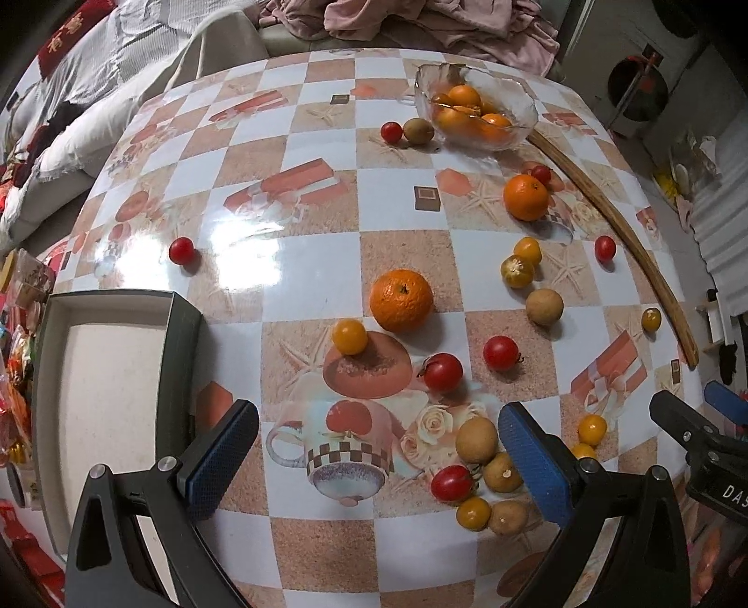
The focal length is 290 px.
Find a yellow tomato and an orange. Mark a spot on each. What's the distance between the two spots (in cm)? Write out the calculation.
Yellow tomato: at (349, 332), depth ≈ 15.9 cm
Orange: at (401, 298), depth ≈ 15.3 cm
Offset in the image plane ≈ 3.3 cm
Depth offset = 15.9 - 15.3 = 0.6 cm
Straight-line distance = sqrt(offset in the image plane^2 + depth offset^2) = sqrt(3.3^2 + 0.6^2) = 3.4 cm
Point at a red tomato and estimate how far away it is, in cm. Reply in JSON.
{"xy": [502, 355], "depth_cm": 15.8}
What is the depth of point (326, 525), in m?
0.141
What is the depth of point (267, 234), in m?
0.196
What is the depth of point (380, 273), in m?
0.188
